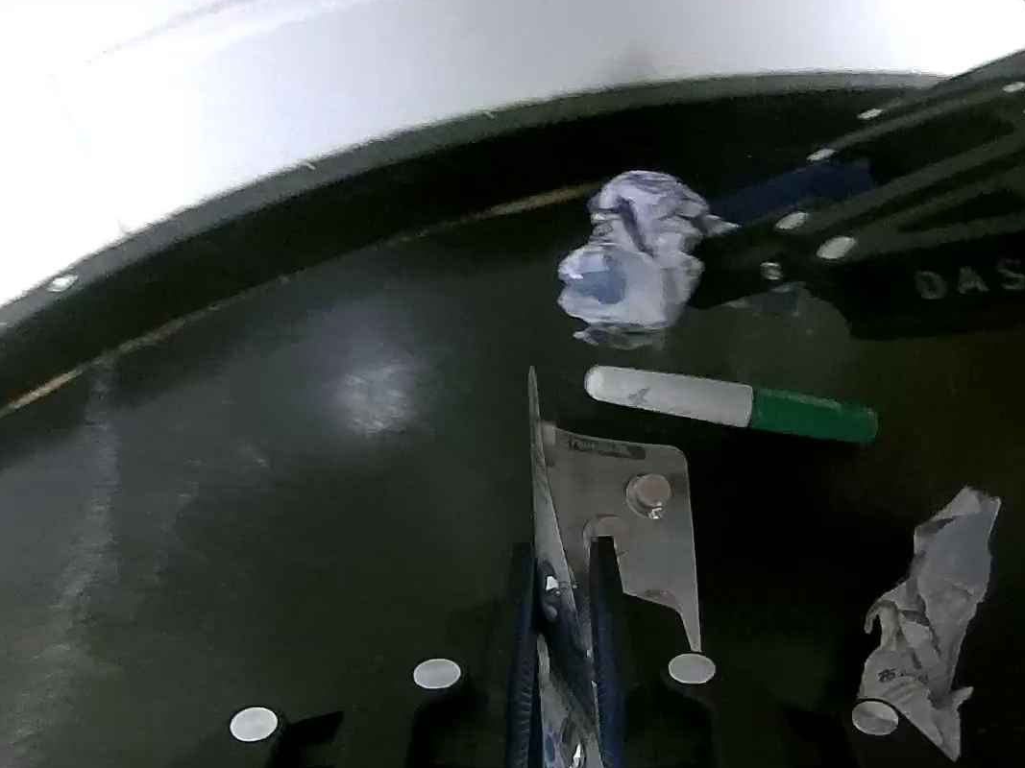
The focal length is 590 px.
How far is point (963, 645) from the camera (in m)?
0.153
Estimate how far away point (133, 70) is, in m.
0.136
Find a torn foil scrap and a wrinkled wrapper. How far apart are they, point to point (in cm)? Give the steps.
Torn foil scrap: pixel (923, 619), depth: about 13.4 cm
Wrinkled wrapper: pixel (629, 281), depth: about 13.9 cm
Offset in the image plane: about 12.3 cm
Depth offset = 13.9 - 13.4 = 0.5 cm
Straight-line distance = sqrt(offset in the image plane^2 + depth offset^2) = sqrt(12.3^2 + 0.5^2) = 12.3 cm
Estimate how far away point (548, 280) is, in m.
0.225
